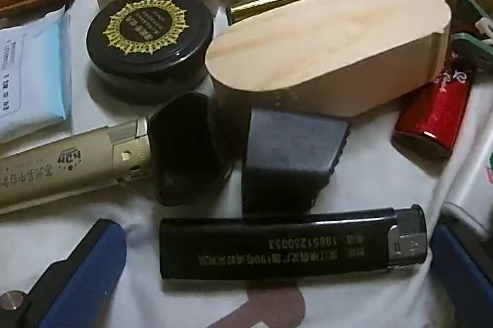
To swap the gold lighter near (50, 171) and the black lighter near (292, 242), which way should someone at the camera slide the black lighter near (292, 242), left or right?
Left
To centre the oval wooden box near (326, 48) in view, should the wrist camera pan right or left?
Right
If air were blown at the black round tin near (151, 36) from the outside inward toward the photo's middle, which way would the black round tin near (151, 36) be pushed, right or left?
Right
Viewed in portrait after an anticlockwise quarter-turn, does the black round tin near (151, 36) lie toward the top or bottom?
Bottom
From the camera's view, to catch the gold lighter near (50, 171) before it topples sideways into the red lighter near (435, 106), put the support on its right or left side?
Right
